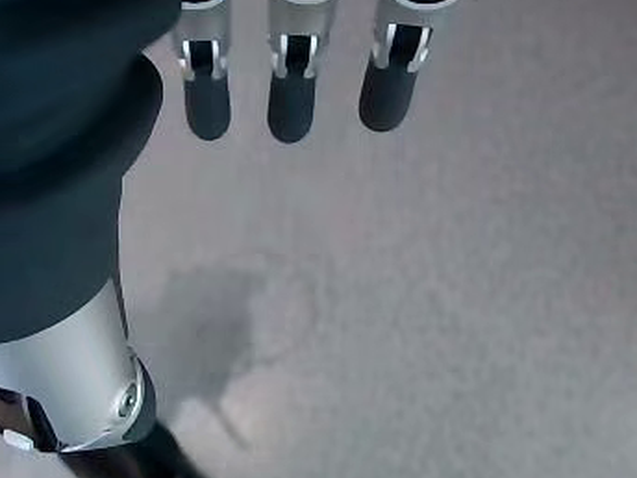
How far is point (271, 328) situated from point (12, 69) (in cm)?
44.7

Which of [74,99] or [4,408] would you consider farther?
[4,408]

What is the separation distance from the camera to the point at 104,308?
4.88 inches

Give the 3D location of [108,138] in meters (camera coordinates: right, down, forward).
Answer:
(-0.032, -0.015, 0.086)

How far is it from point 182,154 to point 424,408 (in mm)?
307

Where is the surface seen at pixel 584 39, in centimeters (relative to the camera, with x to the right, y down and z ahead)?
(26.2, -20.0, 64.8)

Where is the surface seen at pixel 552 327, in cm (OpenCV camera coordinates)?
(19.9, 7.7, 54.7)

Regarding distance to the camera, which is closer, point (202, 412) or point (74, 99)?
point (74, 99)

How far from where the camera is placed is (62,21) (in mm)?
64

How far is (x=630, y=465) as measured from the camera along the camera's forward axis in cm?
52.4

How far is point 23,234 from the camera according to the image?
0.086 meters

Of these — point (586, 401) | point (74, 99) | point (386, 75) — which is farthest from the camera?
point (586, 401)

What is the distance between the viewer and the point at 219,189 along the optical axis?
20.76 inches

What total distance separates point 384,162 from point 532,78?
178mm

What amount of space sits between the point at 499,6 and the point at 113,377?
613mm

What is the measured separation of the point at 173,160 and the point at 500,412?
1.172 feet

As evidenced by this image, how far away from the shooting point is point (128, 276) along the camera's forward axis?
0.489 meters

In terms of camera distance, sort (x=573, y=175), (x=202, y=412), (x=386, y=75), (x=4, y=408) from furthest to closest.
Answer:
(x=573, y=175), (x=202, y=412), (x=386, y=75), (x=4, y=408)

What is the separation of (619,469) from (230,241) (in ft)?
1.218

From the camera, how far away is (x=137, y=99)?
89 millimetres

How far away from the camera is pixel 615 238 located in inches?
23.07

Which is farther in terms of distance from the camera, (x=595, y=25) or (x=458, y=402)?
(x=595, y=25)

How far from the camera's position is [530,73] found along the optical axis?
0.624 metres
